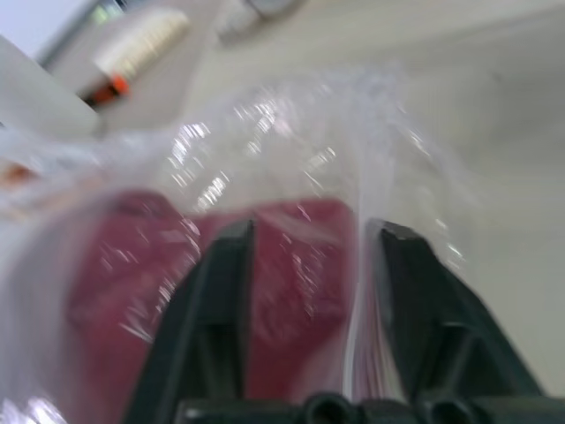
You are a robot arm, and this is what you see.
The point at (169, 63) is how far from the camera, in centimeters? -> 38.0 cm
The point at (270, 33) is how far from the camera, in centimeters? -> 32.8 cm
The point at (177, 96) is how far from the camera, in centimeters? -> 32.9 cm
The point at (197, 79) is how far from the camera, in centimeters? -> 33.2 cm
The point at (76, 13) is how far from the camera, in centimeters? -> 77.5 cm
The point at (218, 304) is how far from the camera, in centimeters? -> 6.4 cm
